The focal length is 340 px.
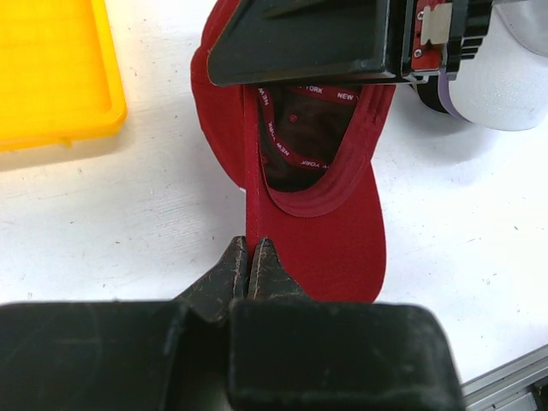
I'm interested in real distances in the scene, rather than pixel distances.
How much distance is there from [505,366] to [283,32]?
488 millimetres

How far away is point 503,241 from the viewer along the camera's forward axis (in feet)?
1.448

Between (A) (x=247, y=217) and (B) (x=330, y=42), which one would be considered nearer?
(B) (x=330, y=42)

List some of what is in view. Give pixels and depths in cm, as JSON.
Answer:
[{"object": "brim", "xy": [325, 257], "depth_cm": 23.3}]

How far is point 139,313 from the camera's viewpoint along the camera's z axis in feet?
0.110

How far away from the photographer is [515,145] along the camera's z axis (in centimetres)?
47.1

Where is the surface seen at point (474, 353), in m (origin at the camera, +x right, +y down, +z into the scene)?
(0.254, 0.177, 0.407)

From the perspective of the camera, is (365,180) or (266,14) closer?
(266,14)

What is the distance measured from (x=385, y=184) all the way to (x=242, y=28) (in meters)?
0.328

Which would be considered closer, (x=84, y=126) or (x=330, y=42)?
(x=330, y=42)

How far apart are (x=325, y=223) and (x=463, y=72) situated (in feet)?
0.785

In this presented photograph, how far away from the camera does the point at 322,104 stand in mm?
285

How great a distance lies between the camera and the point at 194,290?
8.7 cm

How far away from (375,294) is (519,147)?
0.393 m

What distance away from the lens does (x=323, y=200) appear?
0.246 metres

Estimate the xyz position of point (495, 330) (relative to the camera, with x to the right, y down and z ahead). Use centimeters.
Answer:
(28.6, 15.3, 41.8)

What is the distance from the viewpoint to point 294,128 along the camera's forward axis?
295 mm

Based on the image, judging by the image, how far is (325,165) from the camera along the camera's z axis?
11.47 inches
